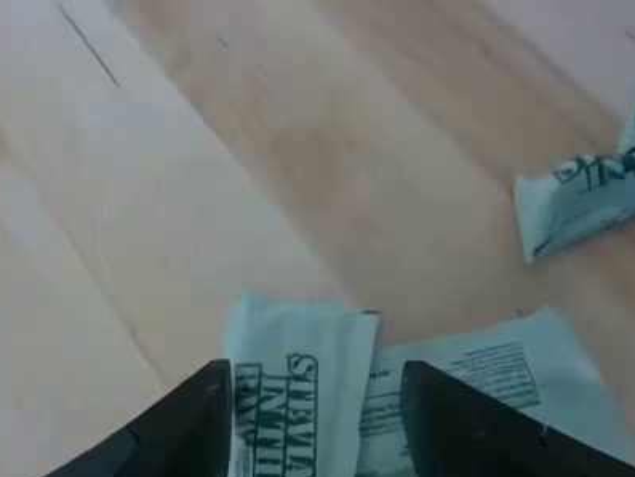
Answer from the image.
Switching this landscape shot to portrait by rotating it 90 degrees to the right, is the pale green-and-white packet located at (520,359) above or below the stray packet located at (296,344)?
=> below
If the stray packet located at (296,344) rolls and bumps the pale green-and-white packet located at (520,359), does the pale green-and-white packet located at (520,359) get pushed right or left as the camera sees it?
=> right
